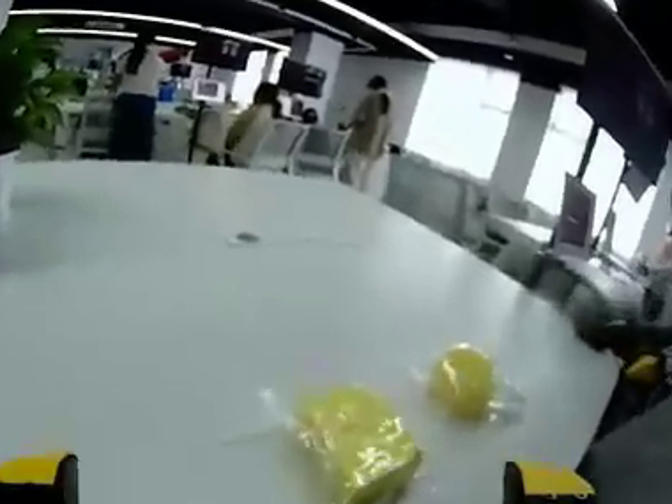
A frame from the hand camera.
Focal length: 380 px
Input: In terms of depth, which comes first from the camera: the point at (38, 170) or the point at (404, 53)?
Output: The point at (38, 170).
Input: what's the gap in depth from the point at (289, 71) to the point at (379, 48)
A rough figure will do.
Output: Roughly 2.3 m.
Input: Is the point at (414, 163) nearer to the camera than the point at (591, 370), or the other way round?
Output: The point at (591, 370).
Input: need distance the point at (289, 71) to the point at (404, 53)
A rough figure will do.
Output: Roughly 2.9 m.
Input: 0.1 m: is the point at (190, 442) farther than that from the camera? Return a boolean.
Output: True
